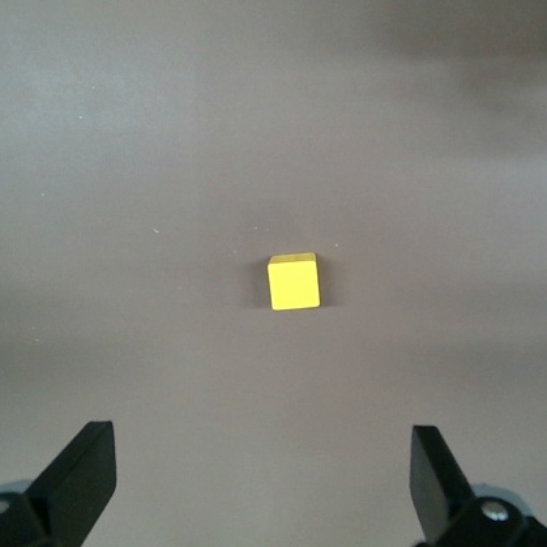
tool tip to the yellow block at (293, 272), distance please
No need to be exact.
35 cm
